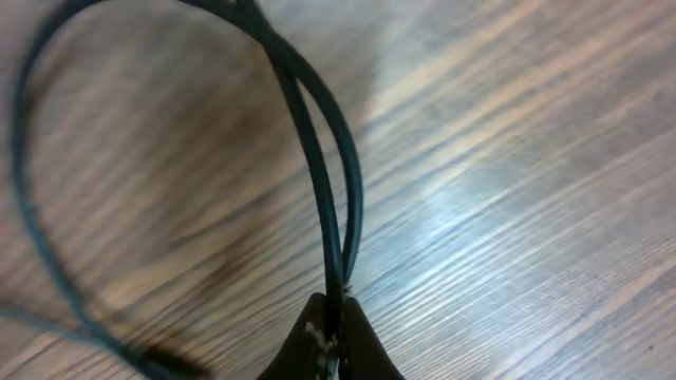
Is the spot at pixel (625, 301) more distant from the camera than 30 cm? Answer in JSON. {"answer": false}
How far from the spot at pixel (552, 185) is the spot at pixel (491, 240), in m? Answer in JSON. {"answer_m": 0.036}
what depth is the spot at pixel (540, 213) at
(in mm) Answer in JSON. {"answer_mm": 156}
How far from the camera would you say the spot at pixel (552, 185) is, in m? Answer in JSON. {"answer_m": 0.151}
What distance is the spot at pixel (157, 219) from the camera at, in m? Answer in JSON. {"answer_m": 0.137}
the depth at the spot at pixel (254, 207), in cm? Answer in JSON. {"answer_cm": 14.0}
